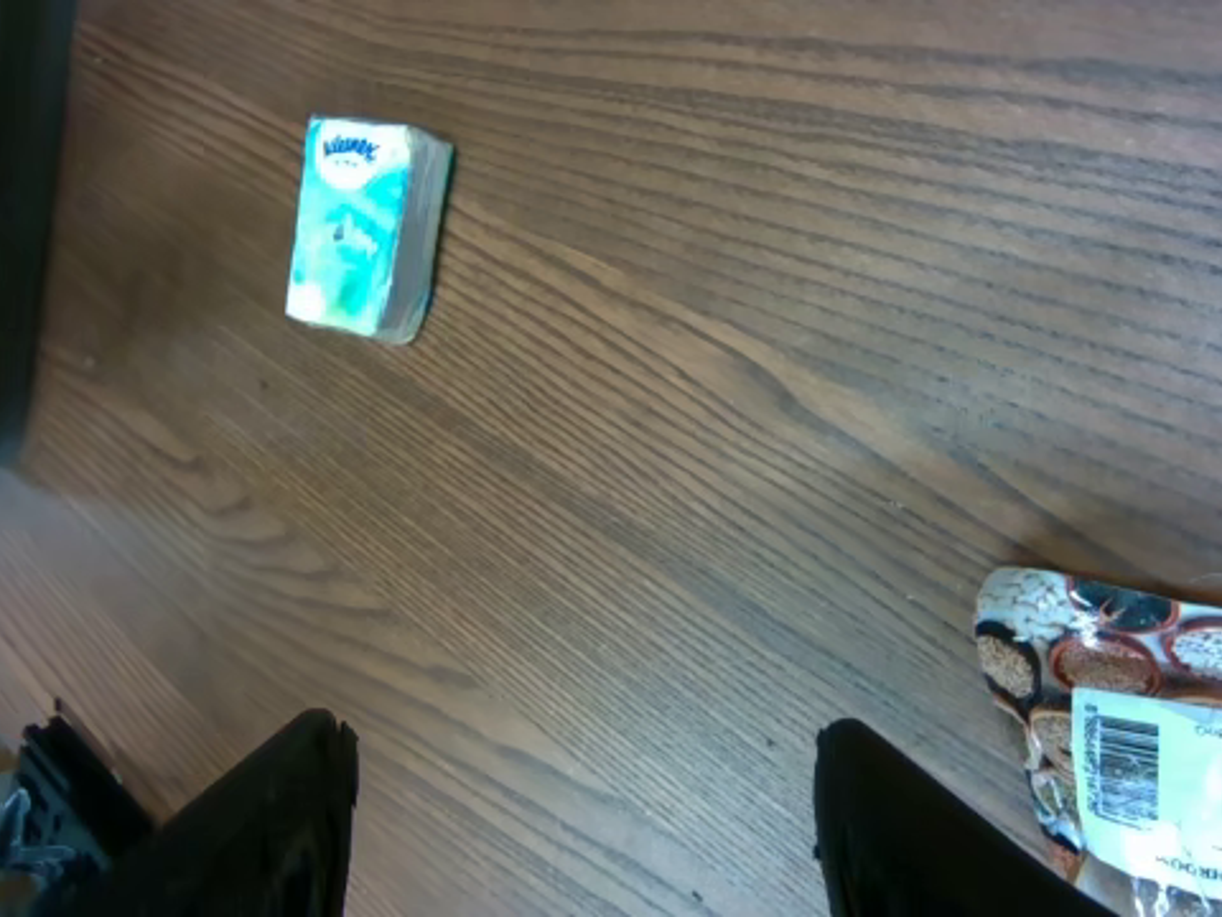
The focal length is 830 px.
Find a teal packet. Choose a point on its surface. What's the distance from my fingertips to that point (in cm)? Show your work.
Where the fingertips would meet: pixel (602, 758), depth ≈ 9.5 cm
Teal packet: pixel (375, 164), depth ≈ 28.8 cm
Forward = object depth - fingertip depth = 28.8 - 9.5 = 19.3 cm
Right of the fingertips ≈ -8.0 cm
Down from the fingertips ≈ -13.6 cm
Distance = sqrt(forward^2 + right^2 + down^2) = sqrt(19.3^2 + (-8.0)^2 + (-13.6)^2) = 24.9 cm
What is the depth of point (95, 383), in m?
0.433
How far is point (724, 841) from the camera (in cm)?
27.3
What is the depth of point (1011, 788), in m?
0.228
